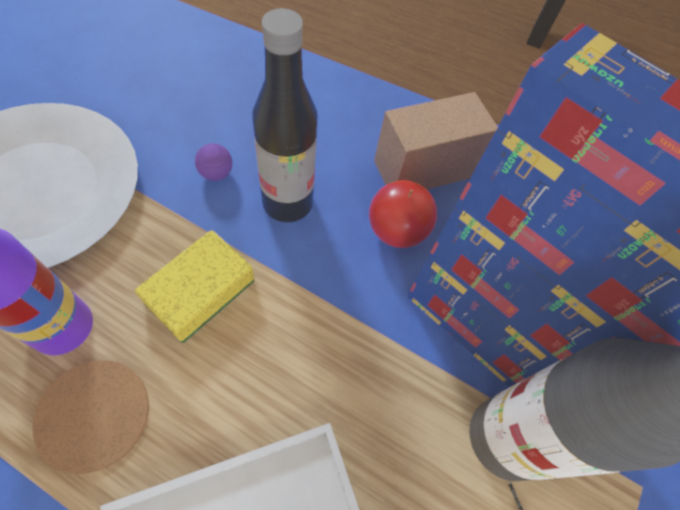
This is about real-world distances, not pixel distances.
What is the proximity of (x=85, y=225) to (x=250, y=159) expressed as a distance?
20.0 centimetres

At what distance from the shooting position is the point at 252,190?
1.815 feet

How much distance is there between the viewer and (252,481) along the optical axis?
40.3 centimetres

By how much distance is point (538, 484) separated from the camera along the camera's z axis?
425mm

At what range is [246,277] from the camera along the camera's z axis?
0.47 meters

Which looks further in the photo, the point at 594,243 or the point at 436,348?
the point at 436,348

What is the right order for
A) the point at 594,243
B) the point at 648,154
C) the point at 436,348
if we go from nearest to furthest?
1. the point at 648,154
2. the point at 594,243
3. the point at 436,348

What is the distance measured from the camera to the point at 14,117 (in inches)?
21.81

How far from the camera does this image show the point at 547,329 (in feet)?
1.20

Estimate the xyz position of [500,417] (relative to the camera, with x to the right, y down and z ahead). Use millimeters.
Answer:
(129, 131, 375)

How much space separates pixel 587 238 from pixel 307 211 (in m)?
0.32

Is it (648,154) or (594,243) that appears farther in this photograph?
(594,243)

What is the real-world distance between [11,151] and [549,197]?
582mm

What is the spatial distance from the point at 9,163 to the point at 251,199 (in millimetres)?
282

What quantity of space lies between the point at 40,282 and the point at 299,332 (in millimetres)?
231

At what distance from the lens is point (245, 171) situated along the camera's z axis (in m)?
0.56

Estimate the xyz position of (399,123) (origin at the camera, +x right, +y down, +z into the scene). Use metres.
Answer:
(0.064, -0.142, 0.507)

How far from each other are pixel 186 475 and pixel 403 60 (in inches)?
70.26

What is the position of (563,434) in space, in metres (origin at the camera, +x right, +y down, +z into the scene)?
(0.140, 0.112, 0.292)

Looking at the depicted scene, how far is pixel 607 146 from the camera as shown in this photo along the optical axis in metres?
0.24

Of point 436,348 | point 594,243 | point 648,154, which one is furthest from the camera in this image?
point 436,348

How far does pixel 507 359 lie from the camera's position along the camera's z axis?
435mm
